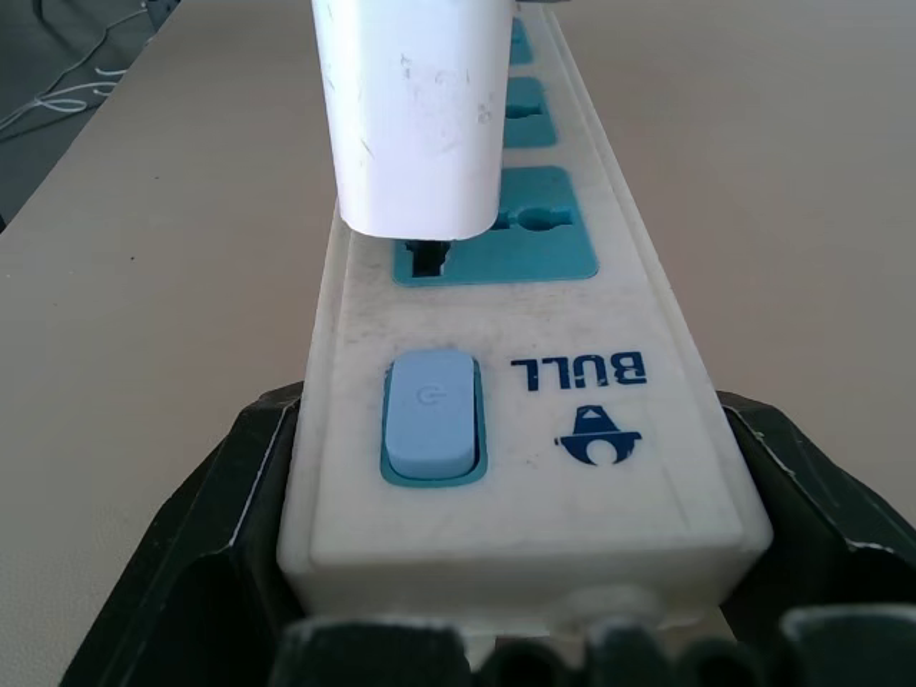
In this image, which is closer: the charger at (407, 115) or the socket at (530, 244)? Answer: The charger, I think.
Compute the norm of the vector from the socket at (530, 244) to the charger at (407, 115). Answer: Approximately 3 centimeters.
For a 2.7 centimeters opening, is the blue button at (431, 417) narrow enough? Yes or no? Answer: Yes
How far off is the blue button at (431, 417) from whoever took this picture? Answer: It's about 7 centimeters away.
